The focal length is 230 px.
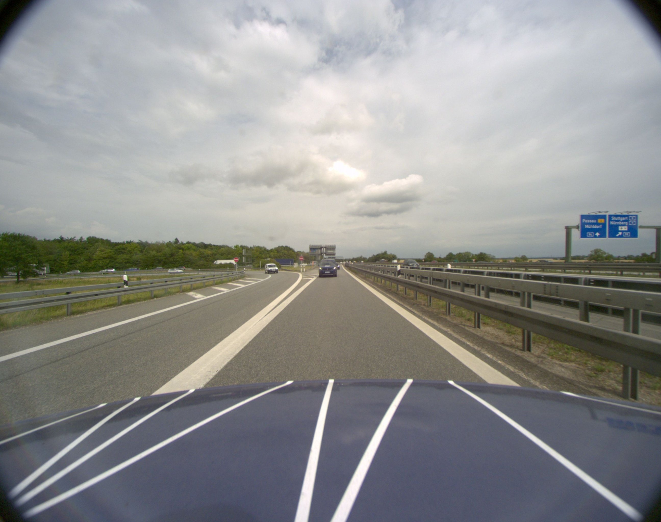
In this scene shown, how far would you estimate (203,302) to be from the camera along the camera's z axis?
1074 cm

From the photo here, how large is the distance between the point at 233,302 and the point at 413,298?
769cm

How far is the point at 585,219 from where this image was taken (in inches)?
1526

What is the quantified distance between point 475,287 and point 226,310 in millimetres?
7839

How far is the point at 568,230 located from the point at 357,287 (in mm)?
45954

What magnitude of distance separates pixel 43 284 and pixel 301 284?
75.7m

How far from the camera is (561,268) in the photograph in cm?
2072

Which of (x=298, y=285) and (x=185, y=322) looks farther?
(x=298, y=285)

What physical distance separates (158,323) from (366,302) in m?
7.01

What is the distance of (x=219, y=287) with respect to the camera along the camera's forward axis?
17837mm

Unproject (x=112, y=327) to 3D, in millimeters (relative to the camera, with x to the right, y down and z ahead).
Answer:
(-6252, 1824, 6624)

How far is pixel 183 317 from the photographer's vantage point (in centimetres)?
764

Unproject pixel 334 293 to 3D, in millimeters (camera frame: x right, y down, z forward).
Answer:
(164, 1538, 11814)

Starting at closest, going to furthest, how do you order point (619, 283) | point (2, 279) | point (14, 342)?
1. point (14, 342)
2. point (619, 283)
3. point (2, 279)

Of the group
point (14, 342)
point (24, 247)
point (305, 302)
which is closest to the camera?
point (14, 342)

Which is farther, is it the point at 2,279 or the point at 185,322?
the point at 2,279

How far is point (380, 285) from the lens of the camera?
1507 centimetres

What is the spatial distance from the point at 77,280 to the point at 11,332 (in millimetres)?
80025

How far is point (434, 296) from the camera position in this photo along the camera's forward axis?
6.43m

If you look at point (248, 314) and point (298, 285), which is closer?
point (248, 314)

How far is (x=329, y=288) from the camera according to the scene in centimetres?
1405

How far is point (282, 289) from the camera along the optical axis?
46.9 feet

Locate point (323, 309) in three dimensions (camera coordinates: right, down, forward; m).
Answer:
(-0.30, 1.58, 8.06)
